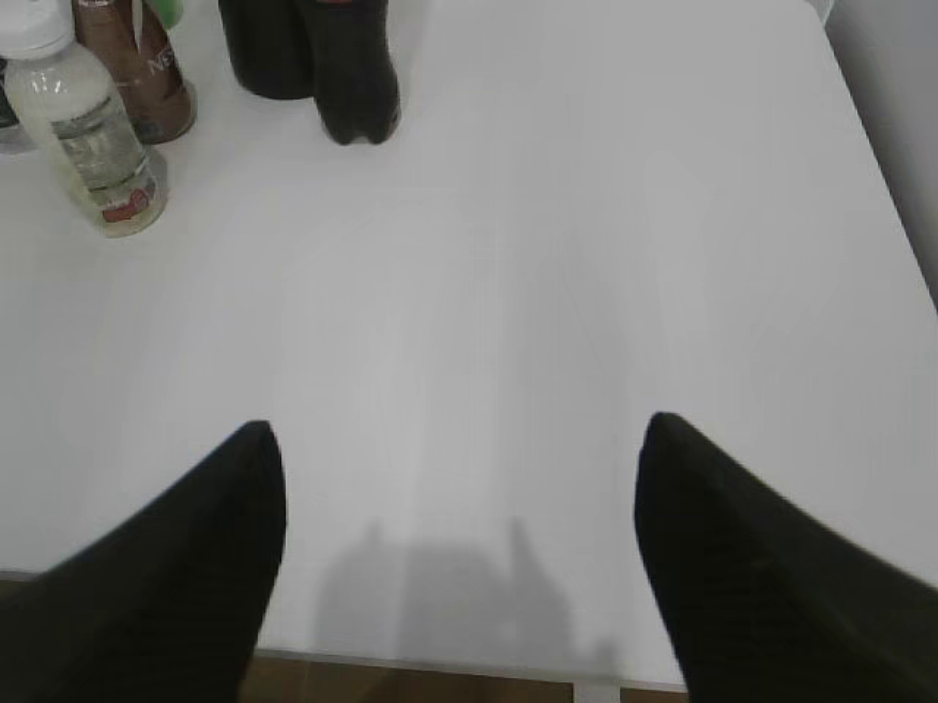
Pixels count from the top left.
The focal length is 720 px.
* **Gripper-view vertical move to the white cap:** up
* **Gripper-view vertical move to the bottle at (63, 95):** up
* **the bottle at (63, 95) offset left or right of the fingertips (centimeters):** left: 20.0
* **the white cap offset from fingertips along pointing direction (centimeters):** 27.9
* **the white cap lateral displacement from the fingertips (centimeters):** left: 19.9
* **TCP approach offset of the bottle at (63, 95) (centimeters):** 29.3
